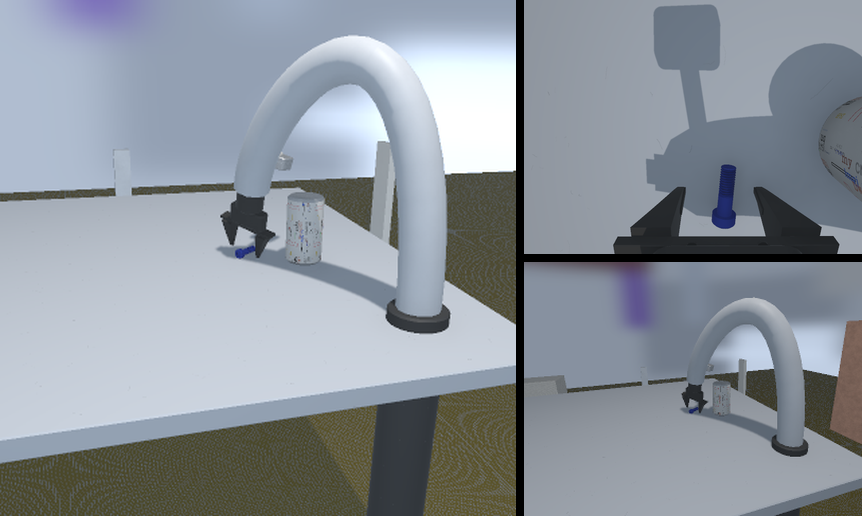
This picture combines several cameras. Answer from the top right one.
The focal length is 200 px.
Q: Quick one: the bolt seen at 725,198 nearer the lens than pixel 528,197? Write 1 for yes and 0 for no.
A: 1
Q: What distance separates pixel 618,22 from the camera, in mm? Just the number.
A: 178
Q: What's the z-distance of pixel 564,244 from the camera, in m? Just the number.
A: 0.220
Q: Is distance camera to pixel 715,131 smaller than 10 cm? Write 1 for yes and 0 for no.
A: 0
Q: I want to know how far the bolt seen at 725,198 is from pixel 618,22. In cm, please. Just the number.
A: 17.0
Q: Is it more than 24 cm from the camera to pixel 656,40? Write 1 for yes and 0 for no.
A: 0
